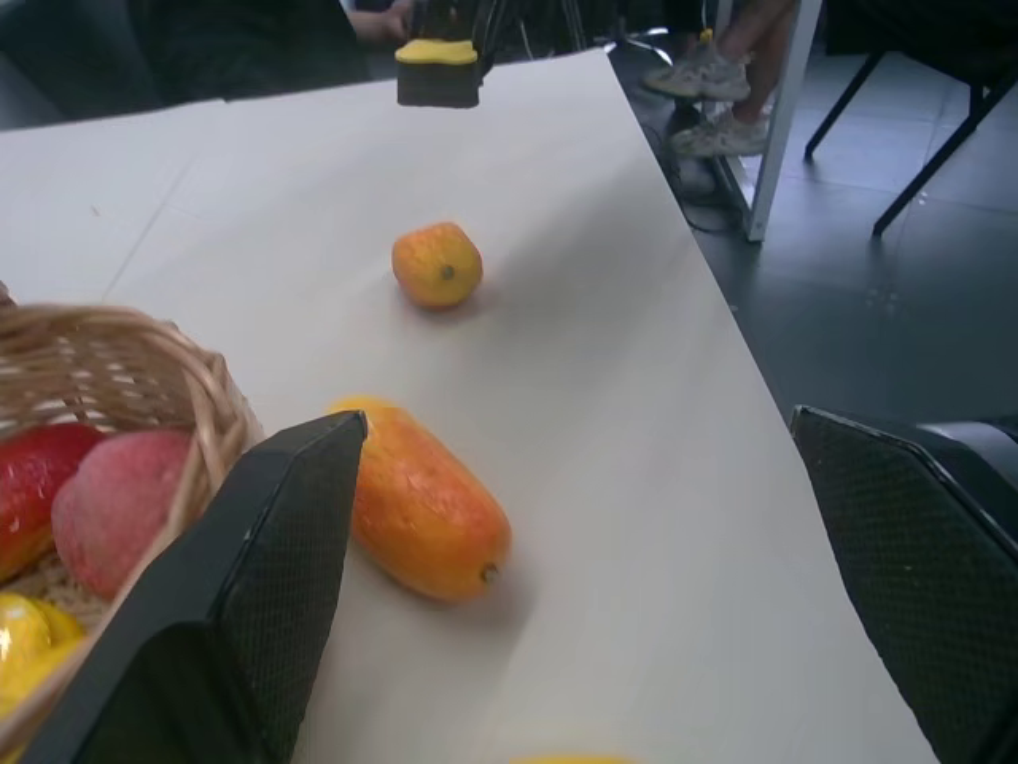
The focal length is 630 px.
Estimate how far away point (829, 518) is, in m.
0.092
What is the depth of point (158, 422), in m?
0.276
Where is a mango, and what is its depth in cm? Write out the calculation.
Position in the image: (425, 521)
Endpoints: (362, 547), (453, 455)
Size in the image = sqrt((453 - 362)^2 + (547 - 455)^2) = 129 px
True size: about 4.9 cm
Depth = focal length * true size / size in the image = 630 * 4.9 / 129 = 23.9 cm
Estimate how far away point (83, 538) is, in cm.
22.1
